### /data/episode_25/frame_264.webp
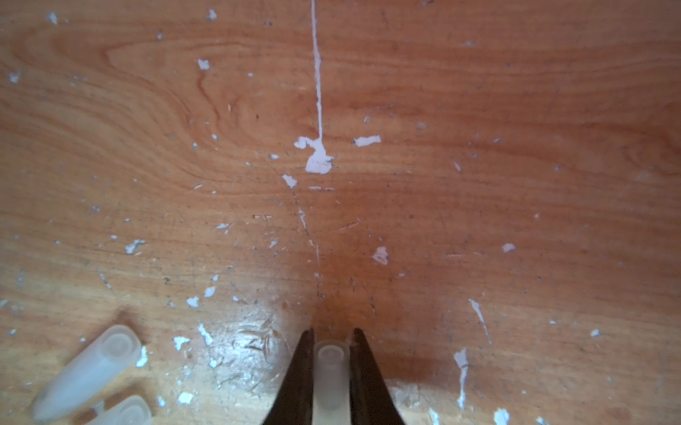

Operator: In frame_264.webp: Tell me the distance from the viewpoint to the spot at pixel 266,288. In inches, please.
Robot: It's 3.9 inches away.
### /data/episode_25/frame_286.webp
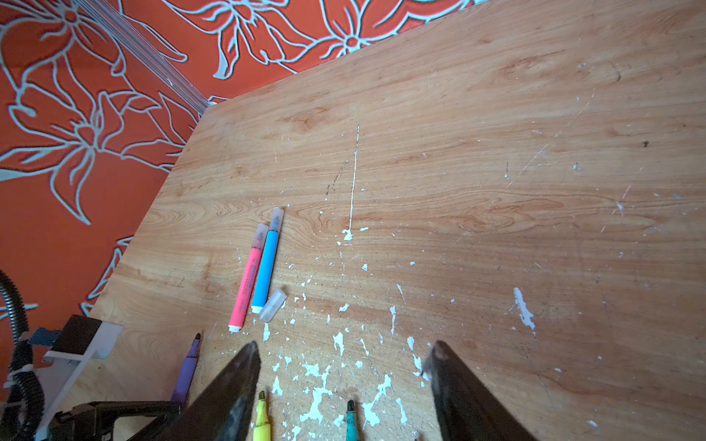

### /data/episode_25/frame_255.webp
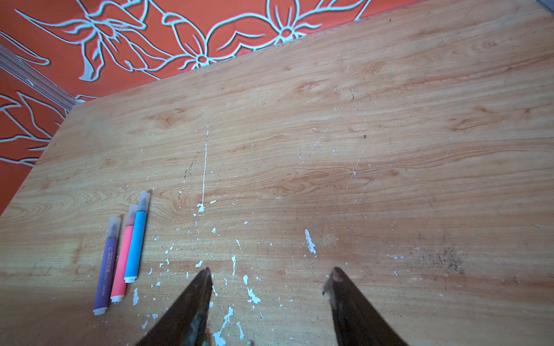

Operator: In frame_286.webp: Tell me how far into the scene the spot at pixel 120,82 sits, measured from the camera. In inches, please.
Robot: The camera is 23.3 inches from the spot at pixel 120,82.
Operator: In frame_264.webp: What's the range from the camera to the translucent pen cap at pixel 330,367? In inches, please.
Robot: Its depth is about 3.8 inches.
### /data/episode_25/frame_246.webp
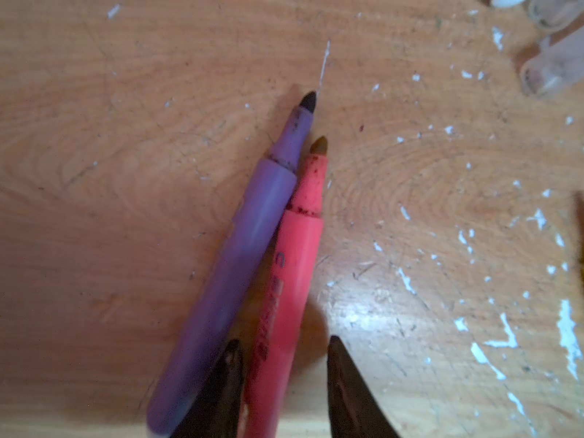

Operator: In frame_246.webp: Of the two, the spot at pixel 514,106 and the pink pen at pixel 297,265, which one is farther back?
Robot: Farther: the spot at pixel 514,106
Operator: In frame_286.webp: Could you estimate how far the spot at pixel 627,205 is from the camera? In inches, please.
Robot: Somewhere near 7.4 inches.
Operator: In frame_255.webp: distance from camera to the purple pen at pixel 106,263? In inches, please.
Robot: 11.7 inches.
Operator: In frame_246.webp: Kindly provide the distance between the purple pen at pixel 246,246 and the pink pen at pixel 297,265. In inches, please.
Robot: Roughly 0.7 inches.
